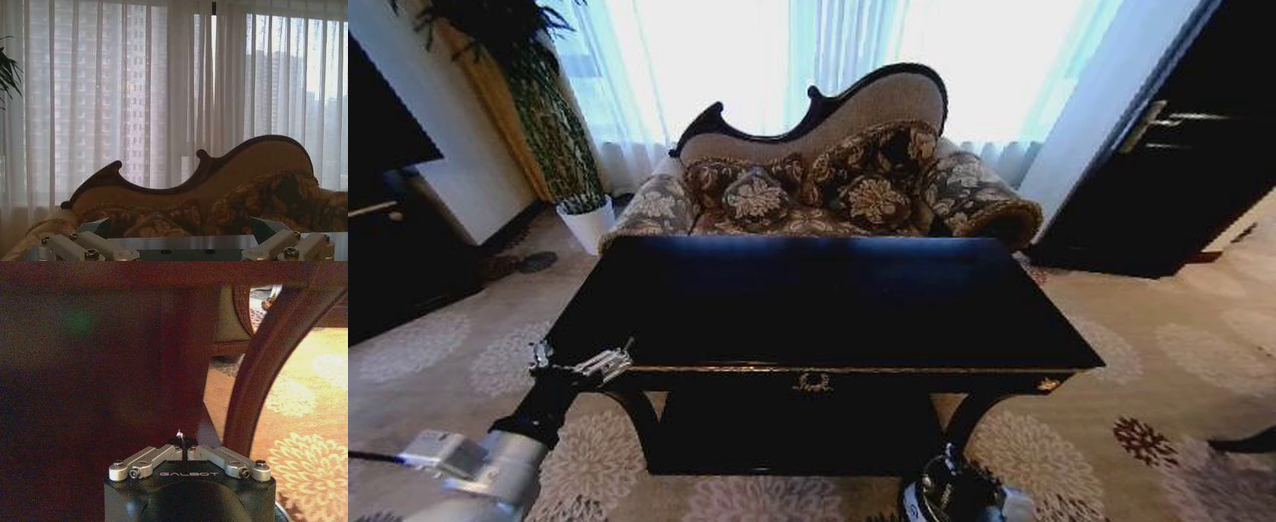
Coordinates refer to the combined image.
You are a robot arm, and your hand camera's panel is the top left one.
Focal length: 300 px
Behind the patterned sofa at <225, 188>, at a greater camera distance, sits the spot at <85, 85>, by 53 cm.
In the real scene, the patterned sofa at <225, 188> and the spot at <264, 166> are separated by 30 cm, point to point.
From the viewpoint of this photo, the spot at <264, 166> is 196 cm away.
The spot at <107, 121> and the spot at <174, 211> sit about 106 cm from each other.
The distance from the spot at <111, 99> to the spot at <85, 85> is 22 cm.
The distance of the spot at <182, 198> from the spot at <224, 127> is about 100 cm.
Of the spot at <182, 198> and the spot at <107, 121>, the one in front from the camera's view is the spot at <182, 198>.
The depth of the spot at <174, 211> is 171 cm.
